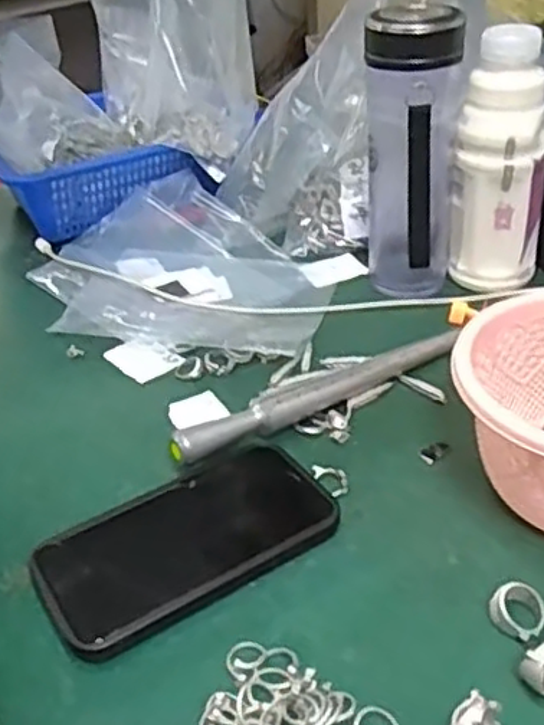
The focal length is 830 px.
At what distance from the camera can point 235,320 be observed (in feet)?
2.12

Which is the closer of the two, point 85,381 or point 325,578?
point 325,578

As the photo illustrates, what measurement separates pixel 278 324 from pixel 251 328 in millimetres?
22

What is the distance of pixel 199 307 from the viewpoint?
26.20 inches

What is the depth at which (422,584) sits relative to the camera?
0.44 metres

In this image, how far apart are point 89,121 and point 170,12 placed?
14.1cm

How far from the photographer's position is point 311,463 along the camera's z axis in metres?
0.50

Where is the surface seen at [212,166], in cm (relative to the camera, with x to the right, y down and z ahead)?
(-5.5, -18.2, 75.6)

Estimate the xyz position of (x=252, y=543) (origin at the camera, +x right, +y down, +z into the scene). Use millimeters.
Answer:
(-11, 97, 451)

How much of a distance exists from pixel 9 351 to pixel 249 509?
0.873 feet

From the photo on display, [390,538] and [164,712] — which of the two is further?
[390,538]

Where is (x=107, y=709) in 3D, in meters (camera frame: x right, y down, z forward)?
(-0.076, 0.159, 0.384)

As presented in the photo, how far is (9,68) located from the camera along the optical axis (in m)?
0.77

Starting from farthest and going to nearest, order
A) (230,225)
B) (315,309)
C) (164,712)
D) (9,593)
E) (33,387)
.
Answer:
(230,225), (315,309), (33,387), (9,593), (164,712)

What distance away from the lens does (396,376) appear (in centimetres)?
57.5

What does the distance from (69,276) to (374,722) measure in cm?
46.2

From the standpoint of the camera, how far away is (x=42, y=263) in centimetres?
73.7

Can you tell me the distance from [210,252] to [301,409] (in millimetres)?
262

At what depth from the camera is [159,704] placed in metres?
0.39

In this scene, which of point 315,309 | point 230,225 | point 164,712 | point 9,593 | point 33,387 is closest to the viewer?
point 164,712

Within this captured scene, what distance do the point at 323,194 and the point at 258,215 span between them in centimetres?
6.2

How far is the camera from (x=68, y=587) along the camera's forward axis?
1.371 feet

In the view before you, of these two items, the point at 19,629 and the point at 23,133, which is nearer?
the point at 19,629
